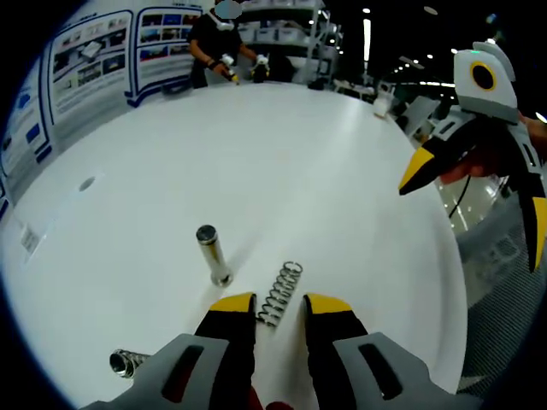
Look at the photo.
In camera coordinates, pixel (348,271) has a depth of 0.14 metres.
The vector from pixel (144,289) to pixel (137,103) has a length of 2.19 metres.
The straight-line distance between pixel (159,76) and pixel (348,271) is 2.40 metres.
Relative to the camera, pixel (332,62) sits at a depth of 2.20 metres.
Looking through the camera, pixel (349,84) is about 4.04 metres away.
